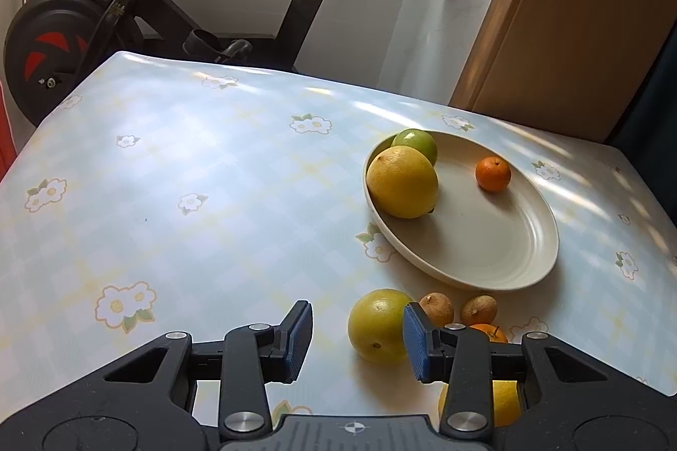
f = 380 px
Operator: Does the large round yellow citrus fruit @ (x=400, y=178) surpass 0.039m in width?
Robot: yes
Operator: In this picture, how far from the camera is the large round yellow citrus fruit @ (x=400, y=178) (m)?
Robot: Roughly 0.29m from the viewpoint.
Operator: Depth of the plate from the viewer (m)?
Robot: Looks like 0.33m.
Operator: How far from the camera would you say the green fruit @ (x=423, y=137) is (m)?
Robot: That's 0.34m.
